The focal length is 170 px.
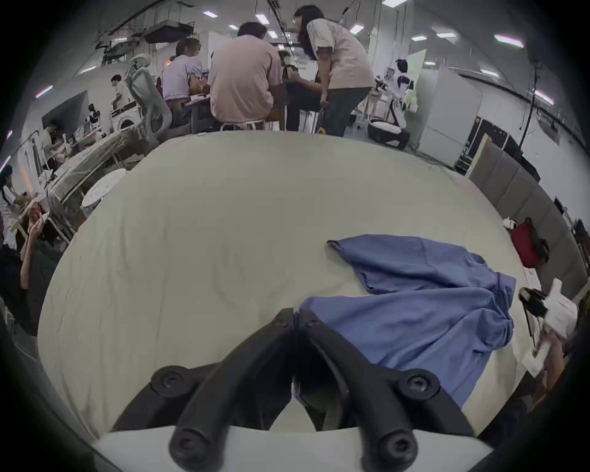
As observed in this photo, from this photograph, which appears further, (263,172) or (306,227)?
(263,172)

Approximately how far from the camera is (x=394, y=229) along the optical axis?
358 mm

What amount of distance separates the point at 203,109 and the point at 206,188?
118.2cm

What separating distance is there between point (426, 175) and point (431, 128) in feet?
8.740

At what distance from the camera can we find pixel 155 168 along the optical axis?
493mm

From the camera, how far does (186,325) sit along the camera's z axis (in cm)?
19.6

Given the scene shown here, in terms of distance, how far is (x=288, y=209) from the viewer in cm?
36.9

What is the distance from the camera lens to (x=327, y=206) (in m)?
0.387

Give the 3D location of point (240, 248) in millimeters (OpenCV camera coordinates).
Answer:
(-96, 21, 294)

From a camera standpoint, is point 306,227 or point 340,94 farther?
point 340,94

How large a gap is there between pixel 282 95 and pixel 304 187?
4.730 ft

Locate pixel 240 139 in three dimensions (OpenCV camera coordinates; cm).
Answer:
(-23.8, -42.3, 66.1)

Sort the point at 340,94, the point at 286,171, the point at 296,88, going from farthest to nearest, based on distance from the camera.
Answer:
the point at 296,88, the point at 340,94, the point at 286,171

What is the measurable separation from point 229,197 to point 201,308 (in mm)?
260

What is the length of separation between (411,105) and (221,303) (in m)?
3.820

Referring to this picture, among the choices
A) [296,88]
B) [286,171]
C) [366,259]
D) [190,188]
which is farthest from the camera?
[296,88]

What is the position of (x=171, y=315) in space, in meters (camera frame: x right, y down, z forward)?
(-0.184, 0.117, 0.199)

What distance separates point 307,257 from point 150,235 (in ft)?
1.098

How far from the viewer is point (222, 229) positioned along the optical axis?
31.9 cm

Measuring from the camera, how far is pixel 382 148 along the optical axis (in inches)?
30.00

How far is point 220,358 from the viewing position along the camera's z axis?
0.174 meters

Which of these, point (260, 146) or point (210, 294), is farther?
point (260, 146)

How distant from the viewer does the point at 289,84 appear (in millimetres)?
1208
